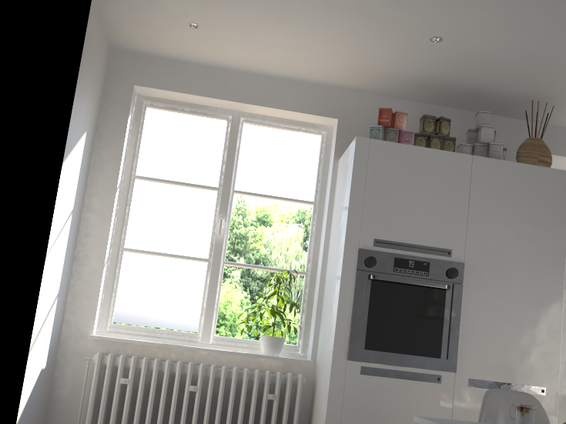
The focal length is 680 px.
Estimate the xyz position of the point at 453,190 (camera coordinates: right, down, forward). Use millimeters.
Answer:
(966, -122, 3850)

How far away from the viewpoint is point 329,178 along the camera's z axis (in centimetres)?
437

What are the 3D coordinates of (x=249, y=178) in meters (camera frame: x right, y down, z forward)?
(-0.65, -0.65, 13.34)

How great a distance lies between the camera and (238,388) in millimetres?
3994

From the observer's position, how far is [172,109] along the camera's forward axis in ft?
14.6

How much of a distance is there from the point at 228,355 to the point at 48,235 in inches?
69.1

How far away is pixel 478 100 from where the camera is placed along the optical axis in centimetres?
433

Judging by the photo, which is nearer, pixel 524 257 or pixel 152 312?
pixel 524 257

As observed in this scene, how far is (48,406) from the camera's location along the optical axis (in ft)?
12.6

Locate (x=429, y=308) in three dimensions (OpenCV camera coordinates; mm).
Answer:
(804, 528, 3699)

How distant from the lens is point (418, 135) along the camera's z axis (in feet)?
13.0

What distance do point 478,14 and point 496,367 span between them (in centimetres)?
186

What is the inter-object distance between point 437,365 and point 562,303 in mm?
828

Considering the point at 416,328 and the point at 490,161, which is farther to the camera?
the point at 490,161

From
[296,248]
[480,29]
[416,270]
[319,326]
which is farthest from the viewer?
[296,248]

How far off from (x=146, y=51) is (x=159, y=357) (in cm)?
186

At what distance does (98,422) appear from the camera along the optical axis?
3731mm

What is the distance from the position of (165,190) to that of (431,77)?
178cm

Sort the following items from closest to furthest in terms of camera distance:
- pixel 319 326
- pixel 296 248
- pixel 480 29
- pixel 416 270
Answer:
pixel 480 29 → pixel 416 270 → pixel 319 326 → pixel 296 248

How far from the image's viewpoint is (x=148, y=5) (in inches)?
146

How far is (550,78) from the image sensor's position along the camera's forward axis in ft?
12.8

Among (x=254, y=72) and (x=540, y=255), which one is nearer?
(x=540, y=255)

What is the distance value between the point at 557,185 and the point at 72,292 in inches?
114
